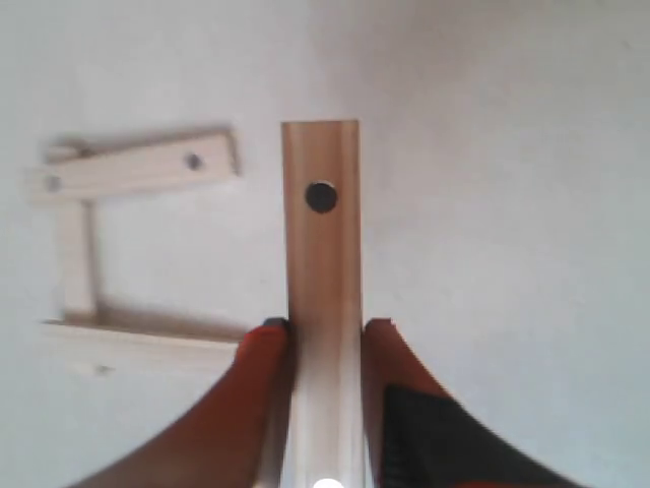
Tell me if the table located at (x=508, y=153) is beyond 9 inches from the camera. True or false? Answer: false
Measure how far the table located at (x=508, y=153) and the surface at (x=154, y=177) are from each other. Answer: 6 inches
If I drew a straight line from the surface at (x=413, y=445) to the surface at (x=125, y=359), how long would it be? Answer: 8 inches
